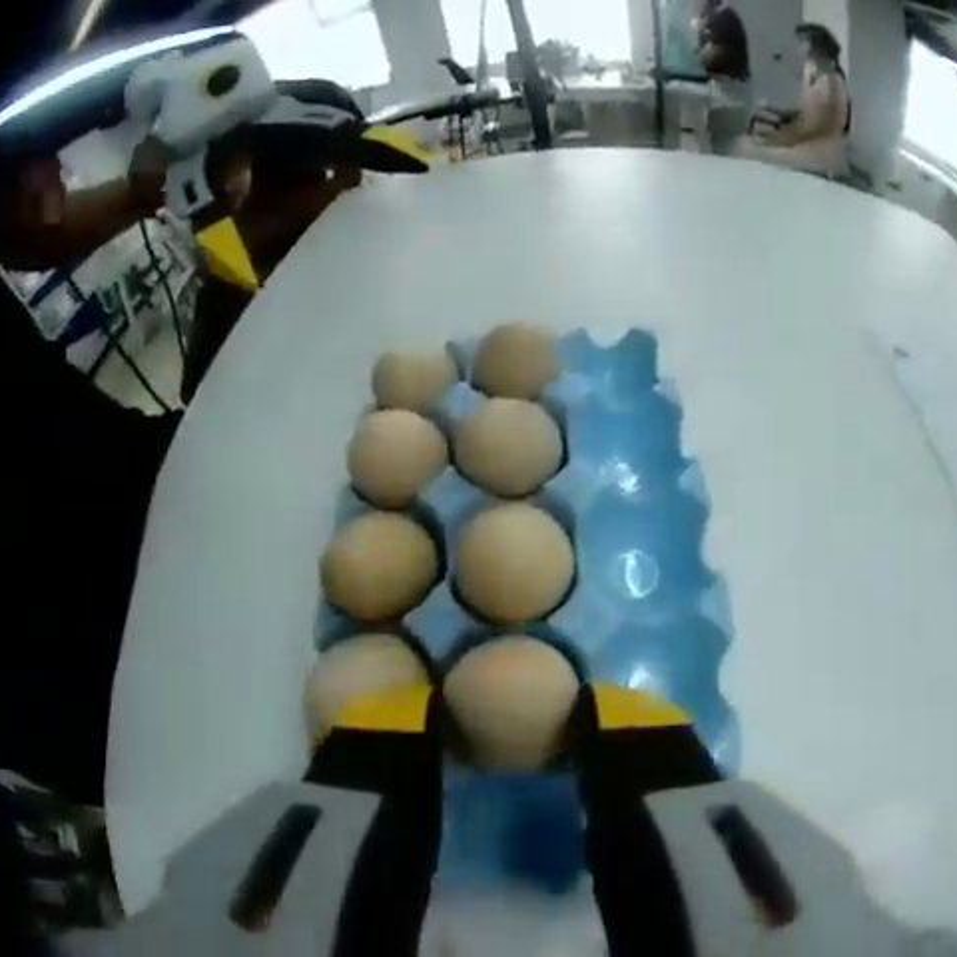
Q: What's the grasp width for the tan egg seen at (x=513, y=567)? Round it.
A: Close to 4cm.
